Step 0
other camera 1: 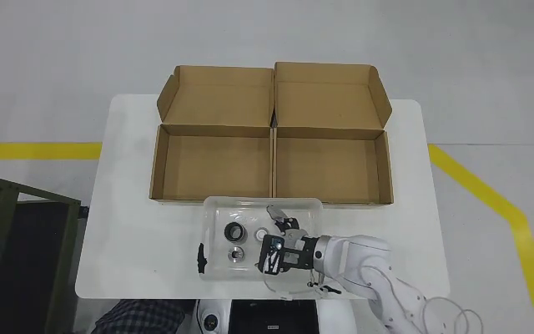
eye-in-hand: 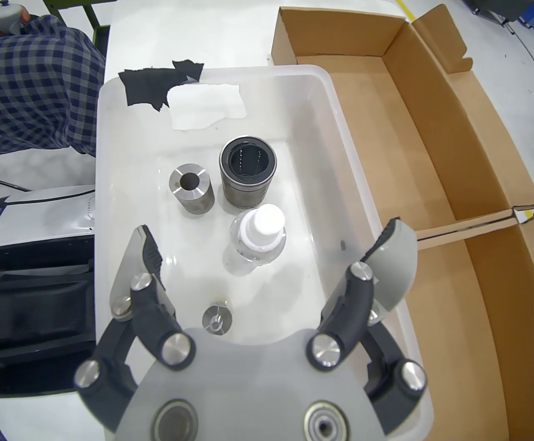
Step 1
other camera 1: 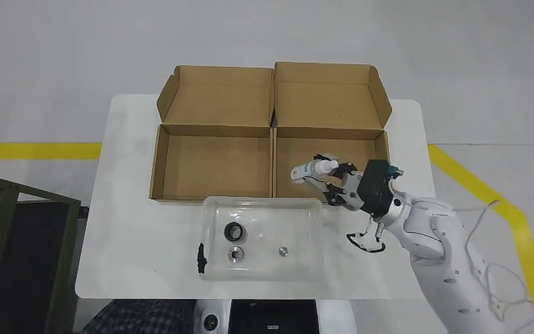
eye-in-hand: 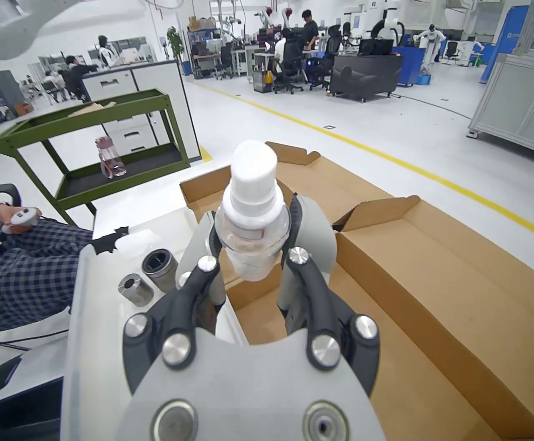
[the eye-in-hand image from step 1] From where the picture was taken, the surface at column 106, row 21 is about 457.8 centimetres away.
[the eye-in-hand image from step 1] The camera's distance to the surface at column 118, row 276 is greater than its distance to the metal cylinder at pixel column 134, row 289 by 7.3 centimetres.
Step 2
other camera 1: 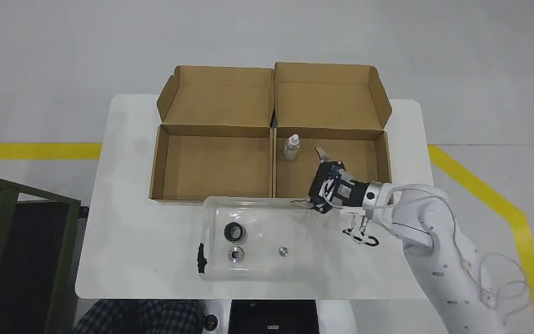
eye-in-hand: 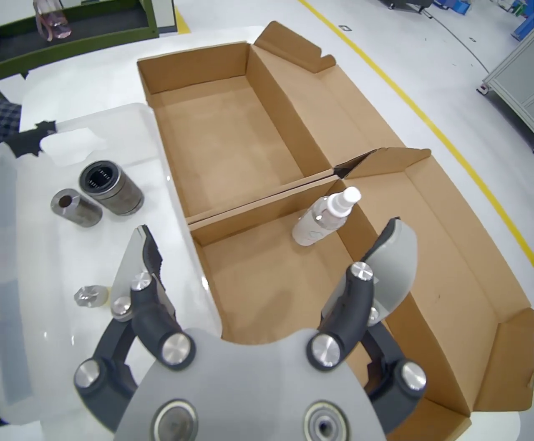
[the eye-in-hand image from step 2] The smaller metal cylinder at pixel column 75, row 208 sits 24.3 centimetres from the camera.
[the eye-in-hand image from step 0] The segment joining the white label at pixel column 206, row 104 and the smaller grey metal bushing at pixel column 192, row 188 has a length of 8.3 centimetres.
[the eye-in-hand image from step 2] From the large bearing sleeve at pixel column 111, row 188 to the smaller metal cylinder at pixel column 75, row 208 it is 6.0 centimetres.
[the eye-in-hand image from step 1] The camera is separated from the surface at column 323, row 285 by 7.7 centimetres.
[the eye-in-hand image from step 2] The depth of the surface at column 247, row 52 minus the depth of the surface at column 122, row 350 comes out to 31.4 centimetres.
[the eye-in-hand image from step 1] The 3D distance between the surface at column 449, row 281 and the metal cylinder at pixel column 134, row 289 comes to 49.4 centimetres.
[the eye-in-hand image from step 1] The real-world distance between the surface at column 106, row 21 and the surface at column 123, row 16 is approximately 41.6 centimetres.
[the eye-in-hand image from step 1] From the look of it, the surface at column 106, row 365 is 27.9 centimetres from the camera.
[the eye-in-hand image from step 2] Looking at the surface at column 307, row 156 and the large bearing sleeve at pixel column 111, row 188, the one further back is the surface at column 307, row 156.
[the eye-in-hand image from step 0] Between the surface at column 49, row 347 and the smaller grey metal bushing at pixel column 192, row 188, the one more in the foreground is the smaller grey metal bushing at pixel column 192, row 188.
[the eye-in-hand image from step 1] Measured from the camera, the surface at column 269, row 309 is 32.0 centimetres away.
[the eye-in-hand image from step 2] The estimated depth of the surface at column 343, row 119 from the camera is 40.0 centimetres.
